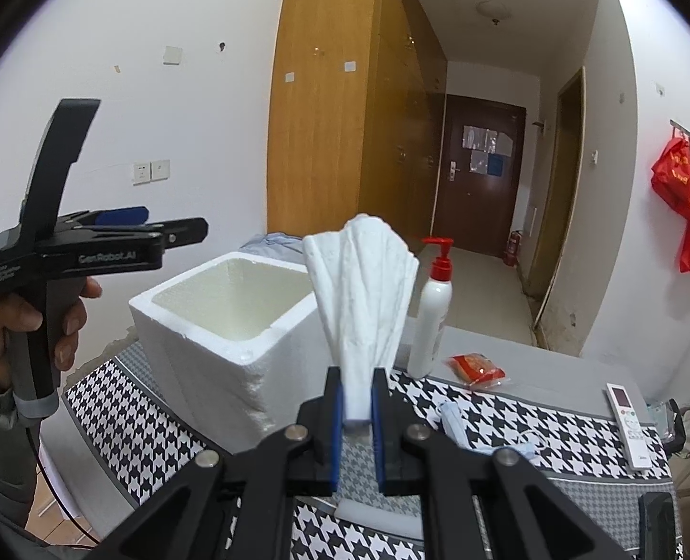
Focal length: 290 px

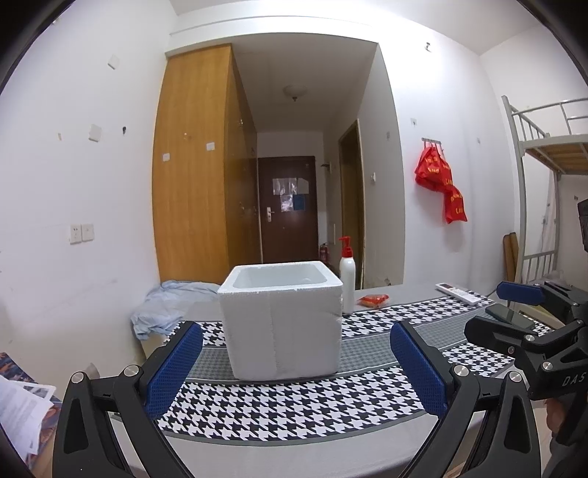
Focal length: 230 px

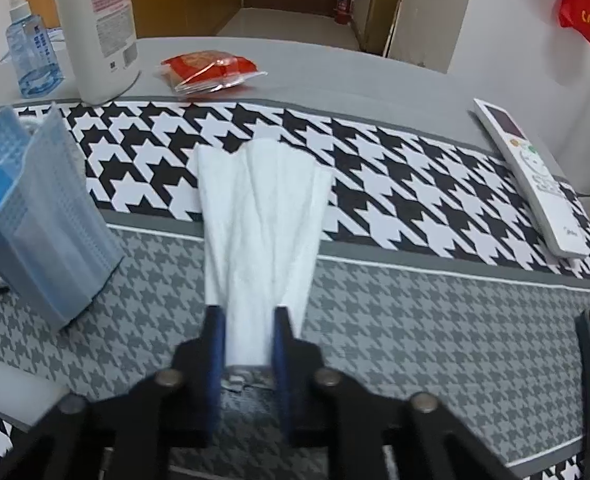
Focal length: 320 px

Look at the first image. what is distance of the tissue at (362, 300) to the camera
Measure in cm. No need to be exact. 13 cm
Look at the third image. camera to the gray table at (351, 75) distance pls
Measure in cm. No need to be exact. 29 cm
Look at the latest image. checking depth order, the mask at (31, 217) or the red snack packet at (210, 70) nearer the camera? The mask
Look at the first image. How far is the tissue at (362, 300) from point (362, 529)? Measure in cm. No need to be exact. 23 cm
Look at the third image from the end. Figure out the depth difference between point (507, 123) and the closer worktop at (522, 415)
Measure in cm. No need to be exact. 254 cm
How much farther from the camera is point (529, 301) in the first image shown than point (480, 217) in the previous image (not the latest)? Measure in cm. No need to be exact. 83 cm
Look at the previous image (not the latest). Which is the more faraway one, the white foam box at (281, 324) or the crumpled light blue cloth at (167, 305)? The crumpled light blue cloth
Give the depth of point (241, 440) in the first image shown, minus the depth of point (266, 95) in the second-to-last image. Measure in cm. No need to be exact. -213 cm
